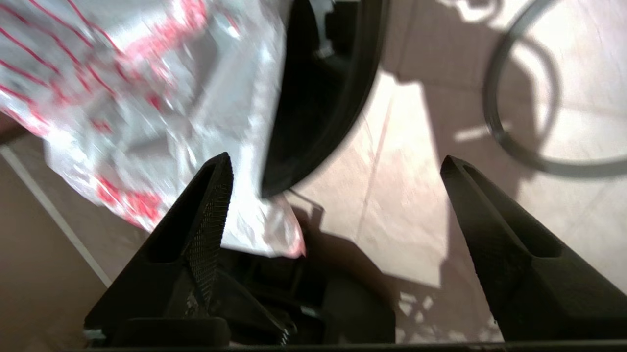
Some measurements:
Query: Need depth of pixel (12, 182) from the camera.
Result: 0.711 meters
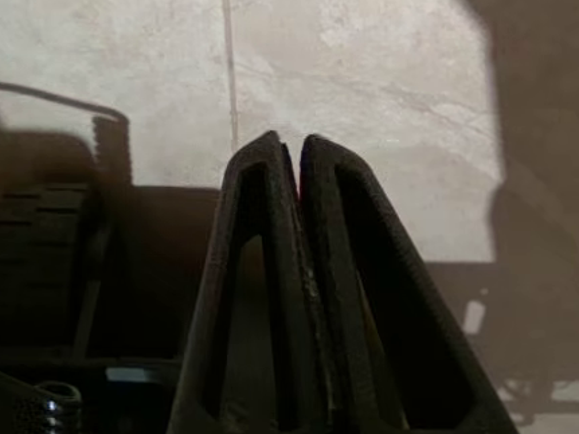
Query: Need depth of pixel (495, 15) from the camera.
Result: 0.500 meters
